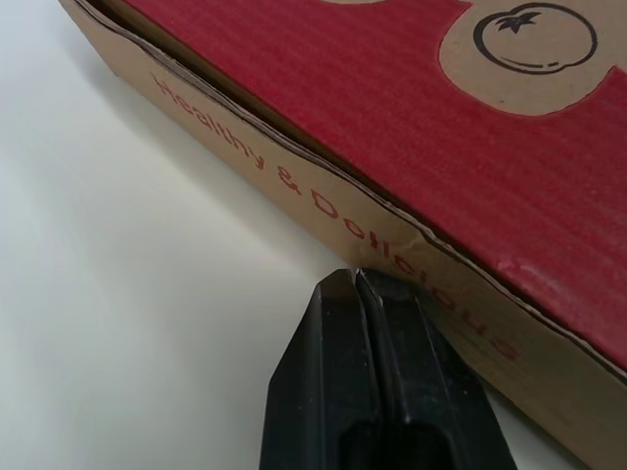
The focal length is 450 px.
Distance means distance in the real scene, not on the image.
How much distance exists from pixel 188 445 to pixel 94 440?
21 mm

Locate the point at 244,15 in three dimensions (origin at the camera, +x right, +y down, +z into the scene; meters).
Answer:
(-0.014, -0.045, 0.091)

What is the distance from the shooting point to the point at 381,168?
0.235 feet

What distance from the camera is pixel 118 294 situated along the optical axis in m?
0.109

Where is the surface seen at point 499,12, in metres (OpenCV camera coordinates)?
(0.037, -0.044, 0.087)

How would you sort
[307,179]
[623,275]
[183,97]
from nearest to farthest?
[623,275], [307,179], [183,97]

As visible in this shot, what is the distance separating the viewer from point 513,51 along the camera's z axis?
0.271ft

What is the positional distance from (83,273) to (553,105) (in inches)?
4.37

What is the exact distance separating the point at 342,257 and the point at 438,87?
0.146ft

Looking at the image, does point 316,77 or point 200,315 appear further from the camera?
point 200,315

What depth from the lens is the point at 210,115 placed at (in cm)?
10.3

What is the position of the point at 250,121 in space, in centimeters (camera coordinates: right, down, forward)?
(-1.2, -2.2, 8.8)

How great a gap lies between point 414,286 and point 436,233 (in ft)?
0.056

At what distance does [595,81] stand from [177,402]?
104mm

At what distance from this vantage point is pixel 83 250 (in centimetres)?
11.5

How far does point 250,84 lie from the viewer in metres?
0.082

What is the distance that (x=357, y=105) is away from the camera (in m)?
0.078

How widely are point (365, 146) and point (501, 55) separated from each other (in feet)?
0.110

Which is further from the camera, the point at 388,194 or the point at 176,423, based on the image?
the point at 176,423

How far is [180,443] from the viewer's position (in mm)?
92

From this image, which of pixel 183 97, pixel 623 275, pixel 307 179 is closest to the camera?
pixel 623 275

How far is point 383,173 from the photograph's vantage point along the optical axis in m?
0.071

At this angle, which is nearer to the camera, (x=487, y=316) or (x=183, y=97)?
(x=487, y=316)
